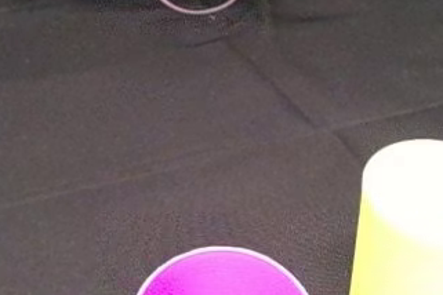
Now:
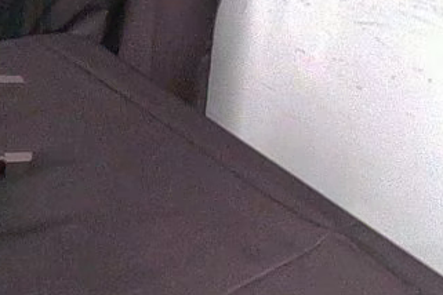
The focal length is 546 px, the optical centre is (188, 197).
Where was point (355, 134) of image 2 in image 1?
out of view
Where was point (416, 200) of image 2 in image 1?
out of view
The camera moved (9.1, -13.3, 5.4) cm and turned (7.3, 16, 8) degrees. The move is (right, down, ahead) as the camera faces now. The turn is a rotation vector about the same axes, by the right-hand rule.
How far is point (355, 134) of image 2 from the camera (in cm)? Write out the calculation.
In image 1: out of view, so can't triangulate
Depth ≈ 82.8 cm
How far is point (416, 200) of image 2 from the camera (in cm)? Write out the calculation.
In image 1: out of view, so can't triangulate
Depth ≈ 76.9 cm
